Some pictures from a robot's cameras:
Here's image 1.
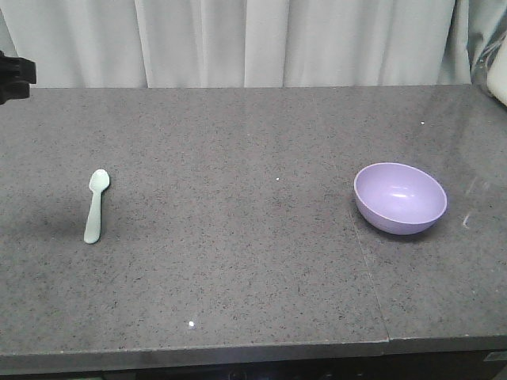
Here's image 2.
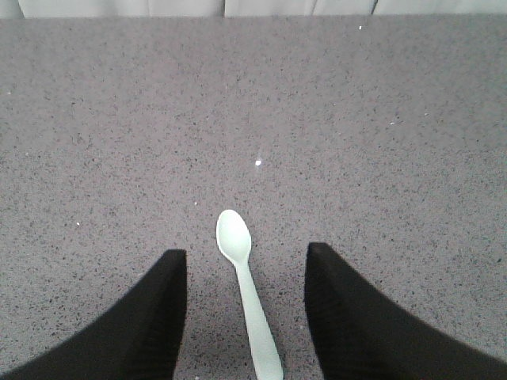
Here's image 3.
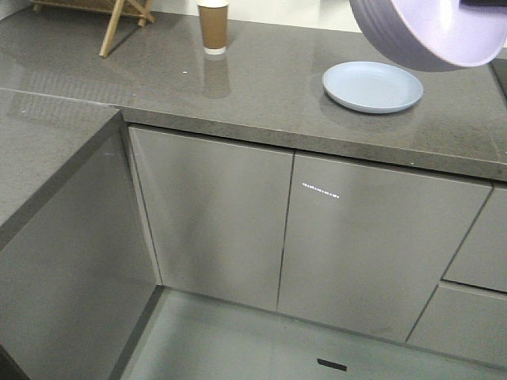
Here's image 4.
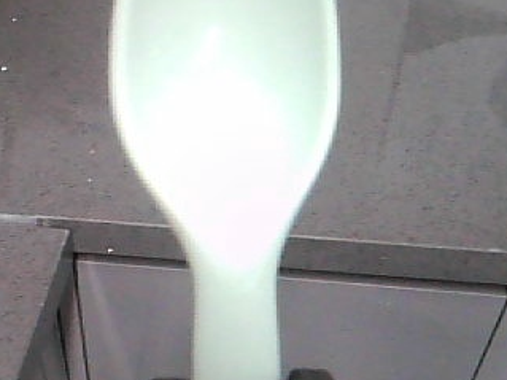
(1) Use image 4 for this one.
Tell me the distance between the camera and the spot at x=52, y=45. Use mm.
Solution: The spot at x=52, y=45 sits about 870 millimetres away.
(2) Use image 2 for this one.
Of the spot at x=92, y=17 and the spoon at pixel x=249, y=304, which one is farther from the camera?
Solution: It's the spot at x=92, y=17.
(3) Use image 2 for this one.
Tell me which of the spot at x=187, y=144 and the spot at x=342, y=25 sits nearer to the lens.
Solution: the spot at x=187, y=144
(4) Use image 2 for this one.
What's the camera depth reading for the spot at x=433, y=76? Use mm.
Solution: Approximately 525 millimetres.
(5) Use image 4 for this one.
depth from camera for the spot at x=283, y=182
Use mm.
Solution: About 141 millimetres.
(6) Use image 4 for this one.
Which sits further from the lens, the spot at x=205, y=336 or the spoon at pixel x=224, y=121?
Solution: That's the spoon at pixel x=224, y=121.
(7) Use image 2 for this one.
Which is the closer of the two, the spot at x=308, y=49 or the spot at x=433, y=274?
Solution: It looks like the spot at x=433, y=274 is nearer.
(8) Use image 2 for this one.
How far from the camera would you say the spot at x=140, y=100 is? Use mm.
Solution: Roughly 460 millimetres.
